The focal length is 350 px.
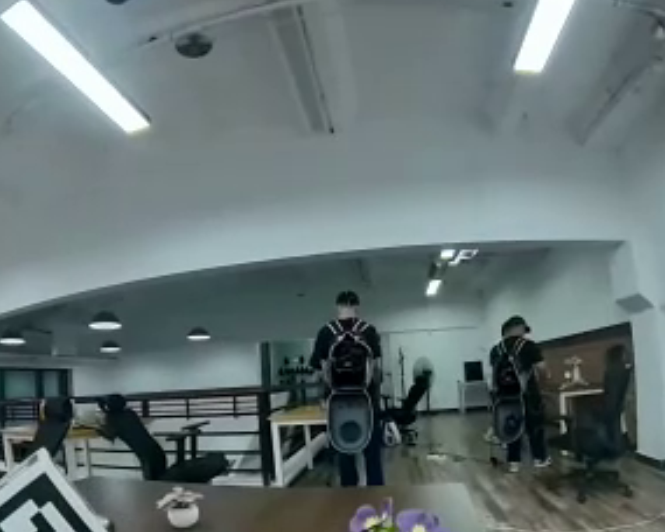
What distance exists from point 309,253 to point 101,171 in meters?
2.594

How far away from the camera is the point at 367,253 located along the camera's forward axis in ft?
9.834

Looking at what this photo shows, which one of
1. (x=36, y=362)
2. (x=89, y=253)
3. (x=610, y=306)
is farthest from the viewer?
(x=36, y=362)

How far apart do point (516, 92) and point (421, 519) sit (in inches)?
118.54

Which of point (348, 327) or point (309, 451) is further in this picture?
point (309, 451)

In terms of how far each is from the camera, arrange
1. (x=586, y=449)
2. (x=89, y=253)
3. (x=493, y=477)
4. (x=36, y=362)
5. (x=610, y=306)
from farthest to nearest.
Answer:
(x=36, y=362) → (x=89, y=253) → (x=610, y=306) → (x=493, y=477) → (x=586, y=449)

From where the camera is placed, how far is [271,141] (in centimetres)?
334.0

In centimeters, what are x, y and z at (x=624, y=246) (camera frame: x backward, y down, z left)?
(-256.3, -31.6, -249.4)

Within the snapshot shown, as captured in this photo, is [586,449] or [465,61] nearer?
[586,449]

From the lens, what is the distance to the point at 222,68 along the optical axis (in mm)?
2705

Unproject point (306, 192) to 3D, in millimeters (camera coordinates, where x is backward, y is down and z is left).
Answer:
(-3154, -644, 223)

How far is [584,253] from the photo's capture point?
3.376m

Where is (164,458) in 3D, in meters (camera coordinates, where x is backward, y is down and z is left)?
(-2.172, 1.332, 1.265)

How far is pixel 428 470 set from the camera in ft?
9.702

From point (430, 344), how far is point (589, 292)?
7.543 ft

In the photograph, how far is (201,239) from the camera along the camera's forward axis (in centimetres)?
321.0

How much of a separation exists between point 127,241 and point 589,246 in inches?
170.75

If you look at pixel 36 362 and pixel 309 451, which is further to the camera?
pixel 36 362

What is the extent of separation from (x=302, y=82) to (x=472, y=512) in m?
2.962

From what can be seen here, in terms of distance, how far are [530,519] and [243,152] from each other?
3.760 metres

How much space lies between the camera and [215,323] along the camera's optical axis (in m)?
4.852

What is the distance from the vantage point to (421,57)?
257.2 centimetres

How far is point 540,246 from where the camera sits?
2.826 m
